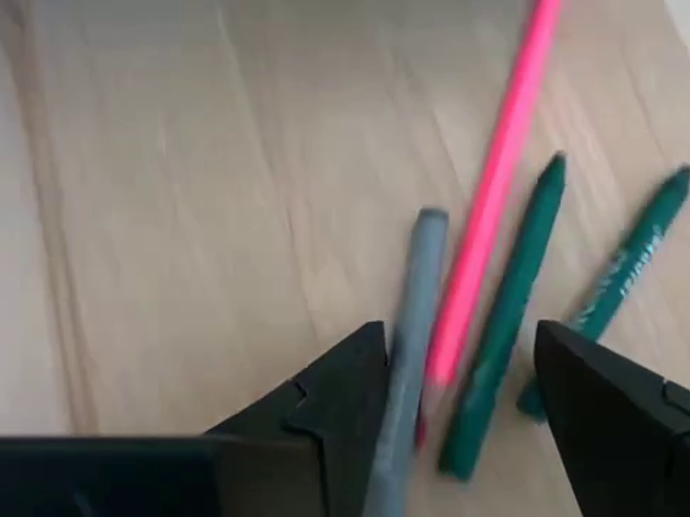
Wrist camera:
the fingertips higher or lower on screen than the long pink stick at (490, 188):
lower
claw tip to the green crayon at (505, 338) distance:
1.3cm
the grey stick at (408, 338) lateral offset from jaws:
left by 1.2cm
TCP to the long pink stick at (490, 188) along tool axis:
1.0cm
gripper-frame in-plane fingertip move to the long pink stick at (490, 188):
right by 0.7cm; up by 3.4cm
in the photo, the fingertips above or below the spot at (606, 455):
above
